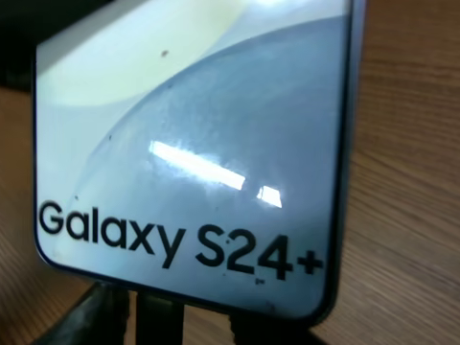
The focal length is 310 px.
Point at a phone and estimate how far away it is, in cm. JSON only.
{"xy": [194, 90], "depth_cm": 6.2}
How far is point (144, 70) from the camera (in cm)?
6.5
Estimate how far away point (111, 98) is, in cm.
6.8
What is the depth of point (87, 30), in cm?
7.0
